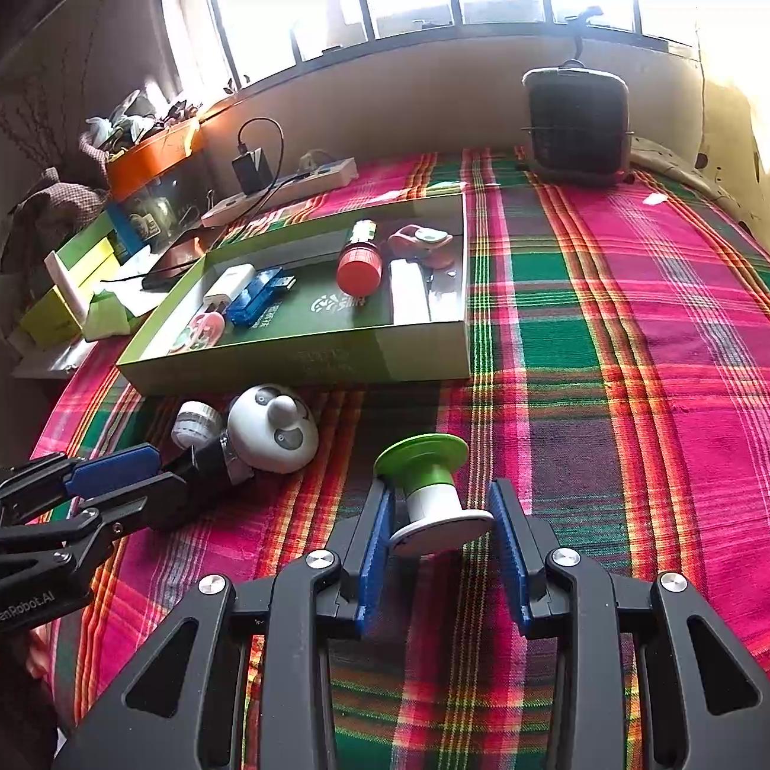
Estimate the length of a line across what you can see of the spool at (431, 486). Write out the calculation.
Actual span ≈ 3.7 cm
Endpoints: (421, 435), (445, 550)
Span in pixels = √((445 - 421)² + (550 - 435)²) = 117 px
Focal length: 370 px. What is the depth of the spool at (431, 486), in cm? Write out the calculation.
Depth = focal length × actual span / span in pixels = 370 × 3.7 / 117 = 11.7 cm
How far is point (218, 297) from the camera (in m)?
0.236
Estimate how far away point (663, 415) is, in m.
0.140
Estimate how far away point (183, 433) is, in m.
0.148
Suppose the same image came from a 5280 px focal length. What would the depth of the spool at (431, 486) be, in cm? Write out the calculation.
Depth = focal length × actual span / span in pixels = 5280 × 3.7 / 117 = 167.0 cm
